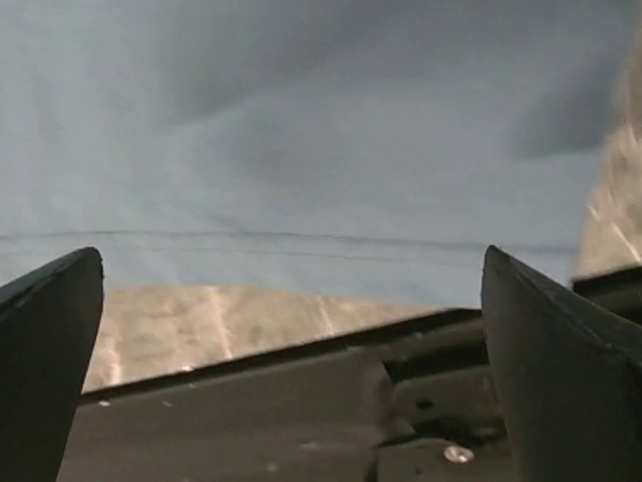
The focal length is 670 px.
(1) Less than 2 in from the camera: is that where the spot at column 44, row 340 is?
Solution: No.
(2) Which is further off, the spot at column 450, row 293 or the spot at column 21, row 38? Reply in plain English.
Solution: Measured from the camera, the farther of the spot at column 450, row 293 and the spot at column 21, row 38 is the spot at column 450, row 293.
(3) Looking at this photo, is the spot at column 272, row 58 farther from the camera than the spot at column 455, row 344?
Solution: No.
(4) The spot at column 201, row 43 — depth? Round it. Reply in plain English.
Solution: In this image, the depth of the spot at column 201, row 43 is roughly 6 in.
